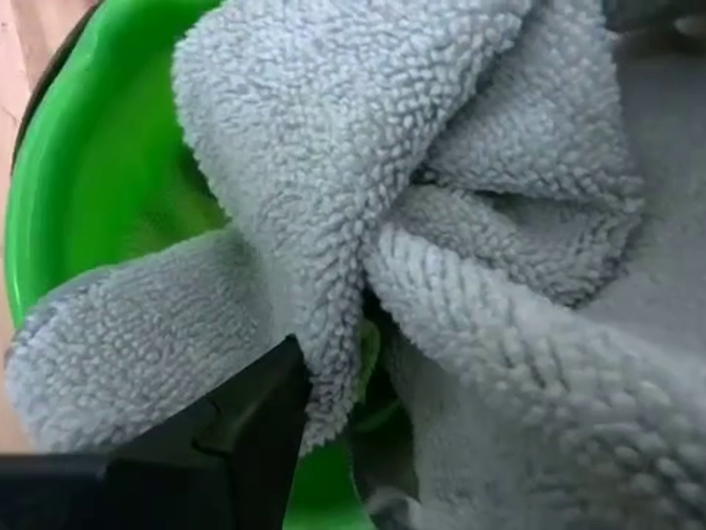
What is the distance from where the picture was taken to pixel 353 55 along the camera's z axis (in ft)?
0.283

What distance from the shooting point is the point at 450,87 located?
83mm

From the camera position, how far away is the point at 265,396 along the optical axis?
0.243ft

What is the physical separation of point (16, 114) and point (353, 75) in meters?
0.211

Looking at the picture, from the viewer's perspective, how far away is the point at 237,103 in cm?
9.4

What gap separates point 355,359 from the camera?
9.0cm

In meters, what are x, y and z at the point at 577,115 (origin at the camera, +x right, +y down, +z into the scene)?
(0.043, -0.029, 0.091)

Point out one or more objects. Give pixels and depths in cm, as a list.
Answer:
- green bowl [75, 192]: 11.9 cm
- grey cloth [500, 252]: 9.5 cm

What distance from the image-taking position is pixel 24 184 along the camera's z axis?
107 mm

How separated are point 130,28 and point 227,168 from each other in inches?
2.03

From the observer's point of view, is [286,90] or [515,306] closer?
[515,306]

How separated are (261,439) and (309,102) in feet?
0.192

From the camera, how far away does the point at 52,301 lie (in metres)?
0.097

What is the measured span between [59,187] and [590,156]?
118 mm

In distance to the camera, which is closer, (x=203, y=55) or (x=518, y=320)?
(x=518, y=320)

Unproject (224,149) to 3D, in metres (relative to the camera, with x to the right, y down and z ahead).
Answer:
(-0.026, -0.023, 0.095)

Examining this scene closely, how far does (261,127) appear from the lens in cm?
9.1
